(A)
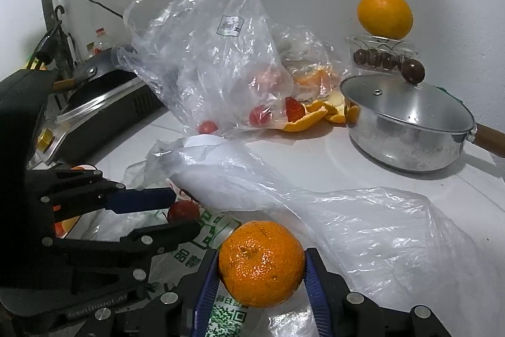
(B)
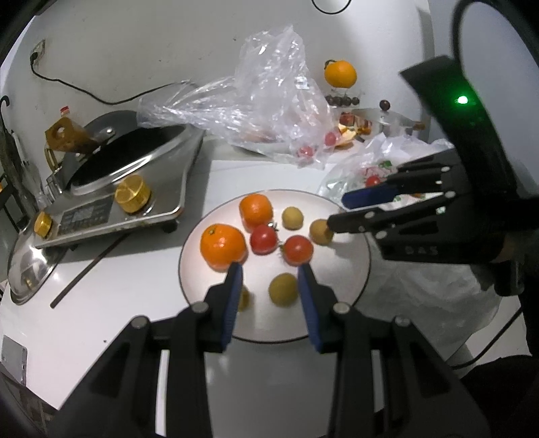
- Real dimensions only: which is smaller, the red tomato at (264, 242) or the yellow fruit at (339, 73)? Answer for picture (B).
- The red tomato.
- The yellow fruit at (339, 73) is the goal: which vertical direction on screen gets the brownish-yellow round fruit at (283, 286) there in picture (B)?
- Up.
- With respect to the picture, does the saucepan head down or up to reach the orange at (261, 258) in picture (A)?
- Down.
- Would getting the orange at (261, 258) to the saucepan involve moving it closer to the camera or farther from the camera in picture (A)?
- Farther.
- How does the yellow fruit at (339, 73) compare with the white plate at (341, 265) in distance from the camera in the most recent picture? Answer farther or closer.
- Farther.
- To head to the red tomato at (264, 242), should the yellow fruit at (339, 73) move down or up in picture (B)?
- Down.
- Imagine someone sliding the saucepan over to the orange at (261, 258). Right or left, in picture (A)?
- Left.
